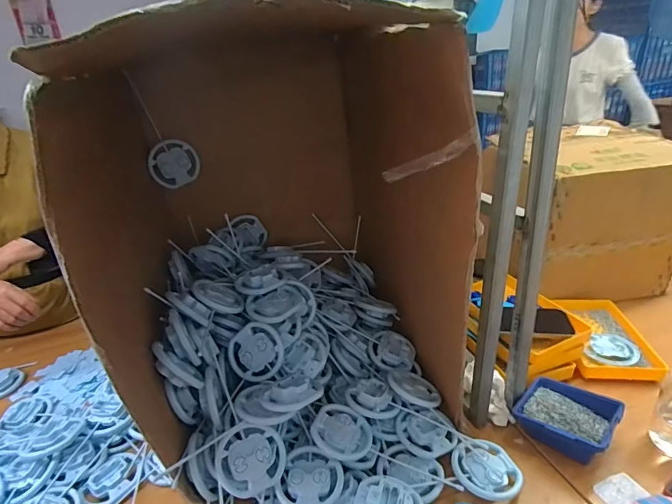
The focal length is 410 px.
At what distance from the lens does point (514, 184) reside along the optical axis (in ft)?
1.86

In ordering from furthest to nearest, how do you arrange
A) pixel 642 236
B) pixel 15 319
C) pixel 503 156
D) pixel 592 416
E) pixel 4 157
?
pixel 4 157, pixel 642 236, pixel 15 319, pixel 592 416, pixel 503 156

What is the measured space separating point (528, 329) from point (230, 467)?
522 millimetres

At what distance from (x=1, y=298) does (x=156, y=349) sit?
0.49 m

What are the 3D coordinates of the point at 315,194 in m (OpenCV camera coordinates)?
(-0.060, -0.165, 1.178)

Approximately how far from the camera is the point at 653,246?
978 mm

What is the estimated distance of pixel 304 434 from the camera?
2.419ft

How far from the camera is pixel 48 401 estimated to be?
95.2 cm

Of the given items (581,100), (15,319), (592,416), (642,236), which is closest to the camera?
(592,416)

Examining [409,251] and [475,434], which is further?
[409,251]

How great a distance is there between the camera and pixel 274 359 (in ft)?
2.48

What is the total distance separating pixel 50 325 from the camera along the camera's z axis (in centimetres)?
127.9

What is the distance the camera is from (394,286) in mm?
984

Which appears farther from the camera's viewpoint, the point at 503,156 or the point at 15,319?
the point at 15,319

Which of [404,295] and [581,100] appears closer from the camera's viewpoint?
[404,295]

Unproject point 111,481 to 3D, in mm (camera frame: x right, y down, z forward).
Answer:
(-405, 412, 727)

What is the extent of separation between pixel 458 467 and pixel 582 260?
22.64 inches

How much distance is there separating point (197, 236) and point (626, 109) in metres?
1.73

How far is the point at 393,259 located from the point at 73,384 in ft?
2.79

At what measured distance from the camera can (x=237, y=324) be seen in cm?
82.5

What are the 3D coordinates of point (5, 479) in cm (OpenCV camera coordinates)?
(-58.8, 40.4, 71.1)

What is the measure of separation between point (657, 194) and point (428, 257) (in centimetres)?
55.3

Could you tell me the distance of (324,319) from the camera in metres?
0.92
